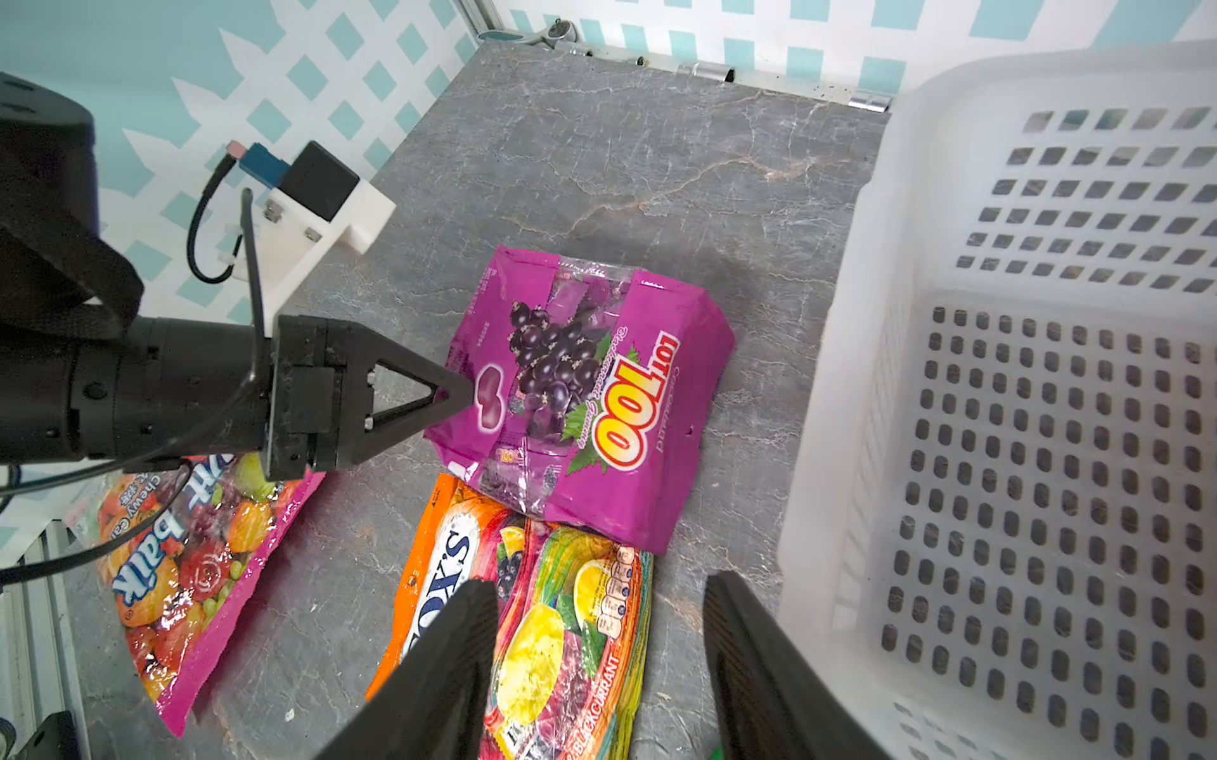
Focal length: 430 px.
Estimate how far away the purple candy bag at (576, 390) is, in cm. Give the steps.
Actual size ≈ 16.3 cm
Endpoints: (449, 352), (702, 428)
Size in pixels = √((702 - 449)² + (428 - 352)²) = 264 px
Depth = focal length · actual size / size in pixels = 430 · 16.3 / 264 = 26.5 cm
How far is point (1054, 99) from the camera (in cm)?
16.7
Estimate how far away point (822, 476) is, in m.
0.147
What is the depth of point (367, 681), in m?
0.277
